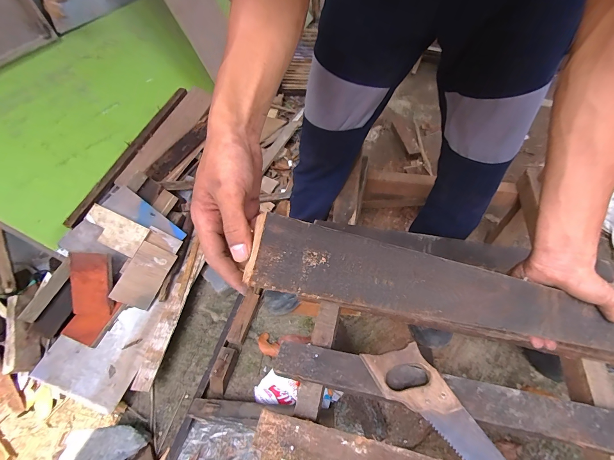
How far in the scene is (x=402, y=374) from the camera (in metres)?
0.507

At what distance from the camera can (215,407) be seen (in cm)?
72.3

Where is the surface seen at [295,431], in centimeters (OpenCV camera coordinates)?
(-1.8, 32.5, 46.5)

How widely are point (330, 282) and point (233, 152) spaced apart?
0.452 ft

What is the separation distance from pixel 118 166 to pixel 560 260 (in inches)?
49.02

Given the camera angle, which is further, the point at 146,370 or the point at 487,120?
the point at 146,370

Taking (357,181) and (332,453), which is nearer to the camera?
(332,453)

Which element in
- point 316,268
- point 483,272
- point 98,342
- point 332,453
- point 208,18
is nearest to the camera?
point 316,268

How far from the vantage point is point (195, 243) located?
3.312 ft

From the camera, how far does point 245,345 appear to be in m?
0.877

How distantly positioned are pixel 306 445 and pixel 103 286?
2.343ft

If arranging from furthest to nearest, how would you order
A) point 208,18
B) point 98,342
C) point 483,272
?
1. point 208,18
2. point 98,342
3. point 483,272

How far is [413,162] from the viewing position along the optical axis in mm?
1328

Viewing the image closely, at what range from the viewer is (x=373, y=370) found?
0.485m

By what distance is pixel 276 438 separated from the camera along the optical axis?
461 millimetres

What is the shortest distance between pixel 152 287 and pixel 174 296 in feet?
0.241

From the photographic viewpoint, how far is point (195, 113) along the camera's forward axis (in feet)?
4.208

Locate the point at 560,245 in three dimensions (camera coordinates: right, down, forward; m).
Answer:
(0.286, 0.017, 0.326)

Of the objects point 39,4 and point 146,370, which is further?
point 39,4

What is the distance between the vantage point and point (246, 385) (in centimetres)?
81.4

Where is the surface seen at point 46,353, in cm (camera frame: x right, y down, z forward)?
(-71.7, 34.0, 79.8)

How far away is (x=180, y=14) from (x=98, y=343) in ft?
4.463

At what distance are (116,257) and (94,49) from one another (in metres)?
0.798
